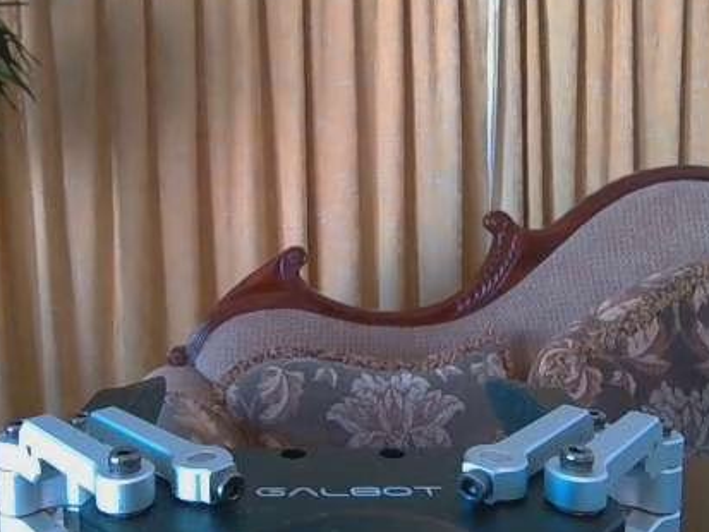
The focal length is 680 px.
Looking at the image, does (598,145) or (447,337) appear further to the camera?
(598,145)

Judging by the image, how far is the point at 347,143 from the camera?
2304 millimetres

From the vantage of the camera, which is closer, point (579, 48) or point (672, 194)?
point (672, 194)

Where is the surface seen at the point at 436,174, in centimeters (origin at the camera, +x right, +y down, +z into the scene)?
(27.9, -31.7, 234.8)

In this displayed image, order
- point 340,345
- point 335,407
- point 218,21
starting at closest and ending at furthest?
point 335,407 → point 340,345 → point 218,21

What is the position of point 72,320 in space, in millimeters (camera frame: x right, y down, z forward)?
(-978, 190, 2279)

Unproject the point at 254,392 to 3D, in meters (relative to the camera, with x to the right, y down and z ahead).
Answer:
(-0.228, 0.286, 1.537)

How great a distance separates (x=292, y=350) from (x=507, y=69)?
1324 millimetres

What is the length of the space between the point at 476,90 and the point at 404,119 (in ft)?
0.88

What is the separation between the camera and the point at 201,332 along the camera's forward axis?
5.815 feet

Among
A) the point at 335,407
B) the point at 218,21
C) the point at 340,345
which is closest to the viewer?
the point at 335,407

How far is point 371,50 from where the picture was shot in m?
2.28

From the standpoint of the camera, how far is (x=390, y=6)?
227.1cm

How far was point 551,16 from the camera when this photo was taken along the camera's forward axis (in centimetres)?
237.3

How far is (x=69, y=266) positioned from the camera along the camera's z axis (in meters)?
2.26

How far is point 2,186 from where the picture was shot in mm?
2191

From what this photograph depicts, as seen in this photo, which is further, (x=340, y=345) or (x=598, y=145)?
(x=598, y=145)

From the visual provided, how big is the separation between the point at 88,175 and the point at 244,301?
2.799 ft

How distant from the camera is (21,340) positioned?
2254mm

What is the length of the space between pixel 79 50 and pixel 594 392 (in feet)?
6.12

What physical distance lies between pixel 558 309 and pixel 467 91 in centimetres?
88.5

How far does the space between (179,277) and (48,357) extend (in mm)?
527

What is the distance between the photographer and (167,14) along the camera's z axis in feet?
7.18
